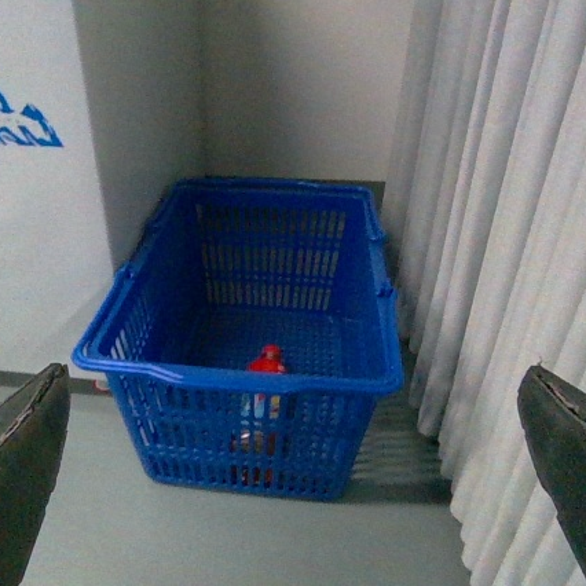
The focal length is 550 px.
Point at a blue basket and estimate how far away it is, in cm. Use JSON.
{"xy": [242, 266], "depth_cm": 97.8}
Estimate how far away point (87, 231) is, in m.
0.668
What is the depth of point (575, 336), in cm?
40.4
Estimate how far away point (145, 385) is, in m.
0.617
